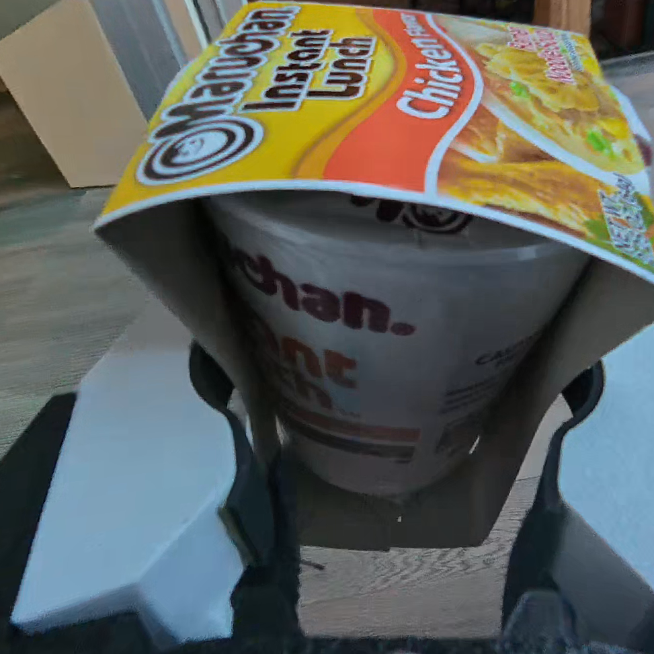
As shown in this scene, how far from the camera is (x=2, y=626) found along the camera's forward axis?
0.210 ft

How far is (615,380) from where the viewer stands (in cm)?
8.5

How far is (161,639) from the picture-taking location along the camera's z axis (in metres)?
0.07

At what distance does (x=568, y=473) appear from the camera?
0.233 ft

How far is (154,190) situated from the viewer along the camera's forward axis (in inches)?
2.90

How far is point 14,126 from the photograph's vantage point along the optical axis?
3.63 meters
